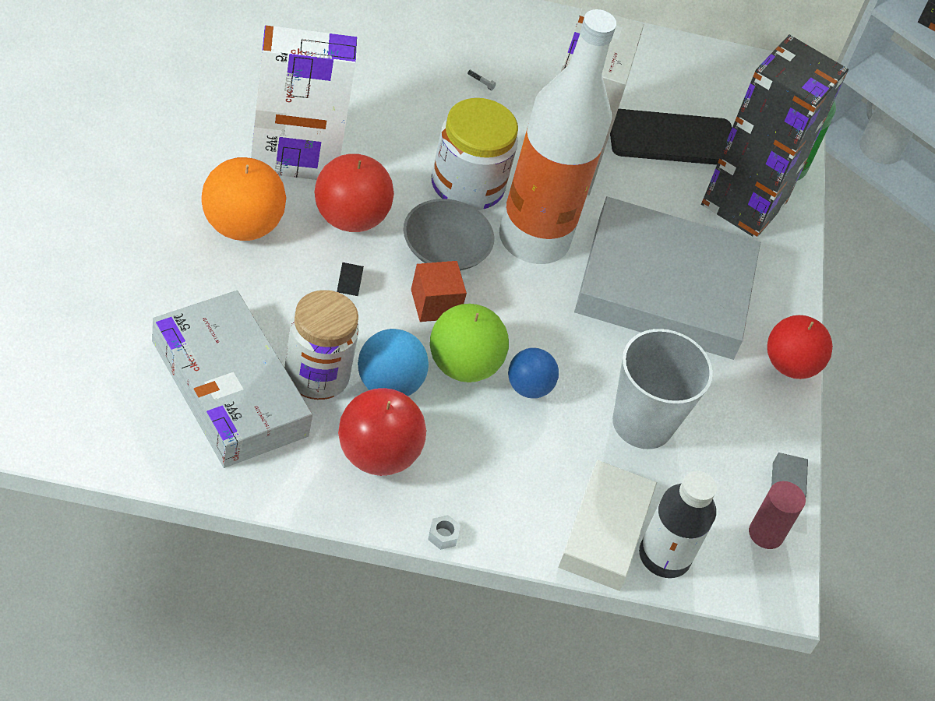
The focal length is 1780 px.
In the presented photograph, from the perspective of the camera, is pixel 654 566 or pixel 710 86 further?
pixel 710 86

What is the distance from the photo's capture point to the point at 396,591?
2552 millimetres

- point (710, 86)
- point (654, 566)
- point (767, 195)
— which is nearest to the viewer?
point (654, 566)

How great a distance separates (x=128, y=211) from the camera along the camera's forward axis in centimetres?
178.2

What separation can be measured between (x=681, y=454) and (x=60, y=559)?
3.655 feet

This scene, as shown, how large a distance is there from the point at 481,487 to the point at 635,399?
16.5 cm

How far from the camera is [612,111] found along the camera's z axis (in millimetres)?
1803

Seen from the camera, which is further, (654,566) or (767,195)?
(767,195)

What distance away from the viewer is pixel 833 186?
126.08 inches

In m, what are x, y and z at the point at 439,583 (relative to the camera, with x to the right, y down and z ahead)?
(-0.040, 0.337, 2.572)

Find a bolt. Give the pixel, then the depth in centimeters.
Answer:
(482, 79), 197.2 centimeters

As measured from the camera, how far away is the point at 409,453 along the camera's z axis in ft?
5.260

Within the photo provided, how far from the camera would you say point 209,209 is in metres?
1.742

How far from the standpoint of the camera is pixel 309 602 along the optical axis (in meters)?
2.518

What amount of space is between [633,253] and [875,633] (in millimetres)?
1070

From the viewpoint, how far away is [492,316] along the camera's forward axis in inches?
66.71

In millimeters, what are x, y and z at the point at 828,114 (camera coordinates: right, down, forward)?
(384, -251, 1897)

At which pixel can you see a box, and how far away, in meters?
(231,378), 1.635 meters

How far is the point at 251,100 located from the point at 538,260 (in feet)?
1.175
